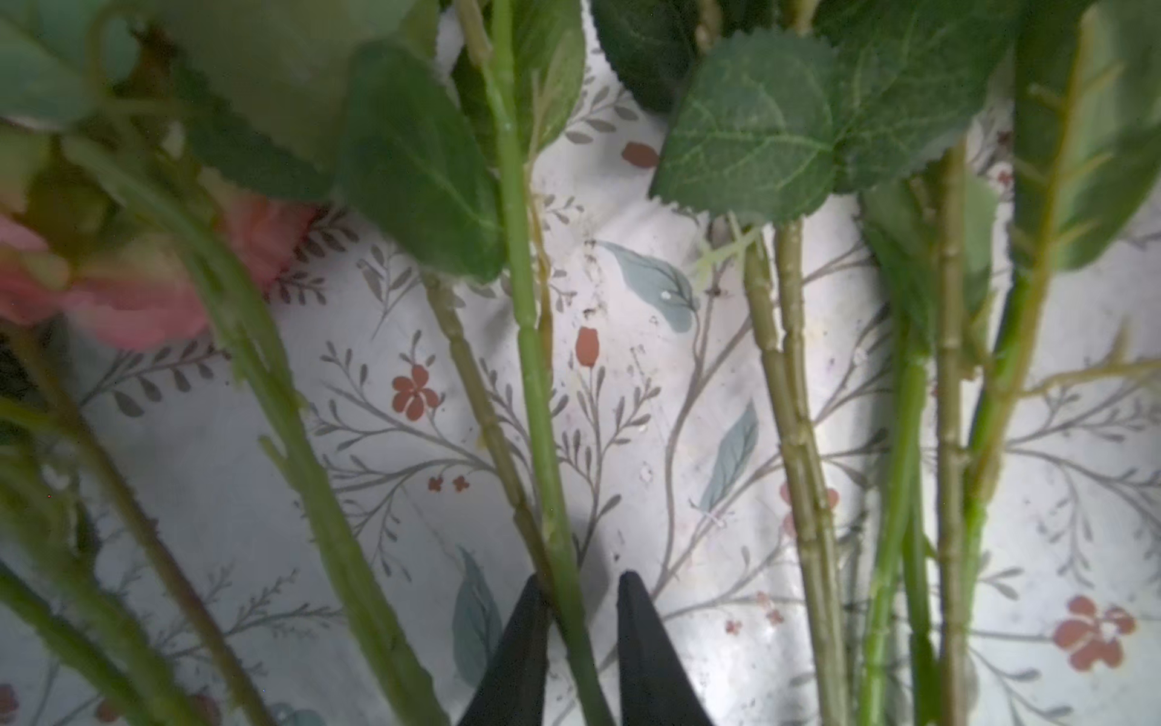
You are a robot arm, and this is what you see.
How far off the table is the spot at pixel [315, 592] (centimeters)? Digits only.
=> 0.0
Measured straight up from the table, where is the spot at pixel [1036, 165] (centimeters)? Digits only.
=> 2.6
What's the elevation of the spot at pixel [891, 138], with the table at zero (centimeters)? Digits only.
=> 3.0
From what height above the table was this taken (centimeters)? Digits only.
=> 10.8
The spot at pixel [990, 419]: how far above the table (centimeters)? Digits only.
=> 2.0
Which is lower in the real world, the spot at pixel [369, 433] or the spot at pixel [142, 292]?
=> spot at pixel [369, 433]
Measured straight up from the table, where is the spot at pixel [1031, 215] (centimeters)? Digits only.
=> 2.3
